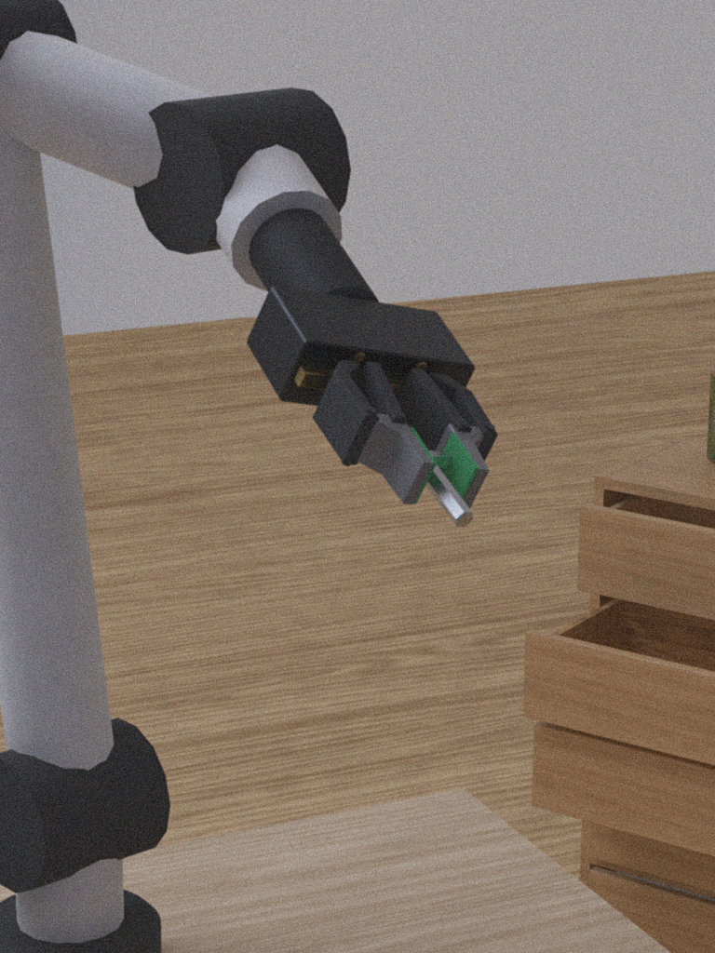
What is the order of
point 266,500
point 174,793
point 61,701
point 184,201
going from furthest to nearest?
point 266,500 → point 174,793 → point 61,701 → point 184,201

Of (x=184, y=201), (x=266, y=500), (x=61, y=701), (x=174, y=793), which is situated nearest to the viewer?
(x=184, y=201)

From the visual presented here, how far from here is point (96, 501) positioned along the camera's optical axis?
4836mm

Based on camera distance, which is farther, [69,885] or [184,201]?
[69,885]

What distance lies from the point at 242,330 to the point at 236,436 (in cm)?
90.7

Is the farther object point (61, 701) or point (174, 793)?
point (174, 793)

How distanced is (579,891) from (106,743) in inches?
13.14

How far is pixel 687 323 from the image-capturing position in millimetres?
6246

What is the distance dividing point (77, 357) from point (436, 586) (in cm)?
173.1

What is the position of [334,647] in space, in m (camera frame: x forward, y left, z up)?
(4.106, 0.036, -0.269)

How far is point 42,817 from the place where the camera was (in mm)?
1400

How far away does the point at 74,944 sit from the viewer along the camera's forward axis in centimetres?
144.7

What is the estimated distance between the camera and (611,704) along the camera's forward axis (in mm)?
2800

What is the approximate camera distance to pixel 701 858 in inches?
117.26

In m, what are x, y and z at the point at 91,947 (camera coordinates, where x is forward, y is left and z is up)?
(1.443, 0.147, -0.261)

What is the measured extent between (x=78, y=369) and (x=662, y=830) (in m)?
3.151

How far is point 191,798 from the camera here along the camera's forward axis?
11.619ft

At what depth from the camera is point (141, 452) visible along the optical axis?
5.146 metres

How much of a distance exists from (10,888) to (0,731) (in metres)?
2.351

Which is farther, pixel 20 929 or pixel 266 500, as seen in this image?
pixel 266 500

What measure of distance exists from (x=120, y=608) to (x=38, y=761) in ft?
9.387

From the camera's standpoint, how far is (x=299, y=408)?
547.7cm

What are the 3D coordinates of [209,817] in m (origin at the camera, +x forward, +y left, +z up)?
(3.481, 0.197, -0.456)
